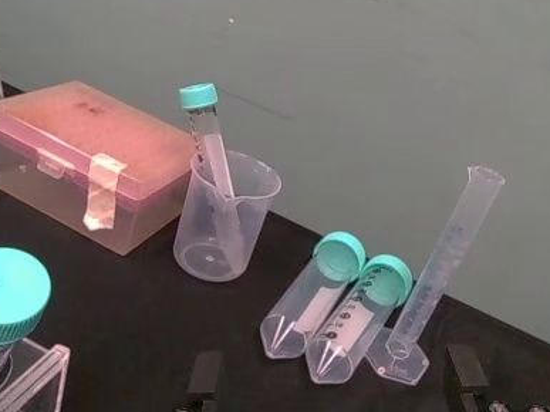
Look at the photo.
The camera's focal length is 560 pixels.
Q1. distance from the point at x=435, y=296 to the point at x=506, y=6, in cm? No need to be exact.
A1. Looks like 37 centimetres.

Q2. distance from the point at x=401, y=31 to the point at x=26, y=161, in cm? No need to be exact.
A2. Looks like 42 centimetres.

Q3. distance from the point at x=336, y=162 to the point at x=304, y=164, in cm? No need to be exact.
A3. Looks like 4 centimetres.

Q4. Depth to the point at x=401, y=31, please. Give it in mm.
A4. It's about 596 millimetres away.

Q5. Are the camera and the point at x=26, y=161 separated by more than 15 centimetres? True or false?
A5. true

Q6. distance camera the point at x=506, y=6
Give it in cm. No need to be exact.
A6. 55 centimetres.

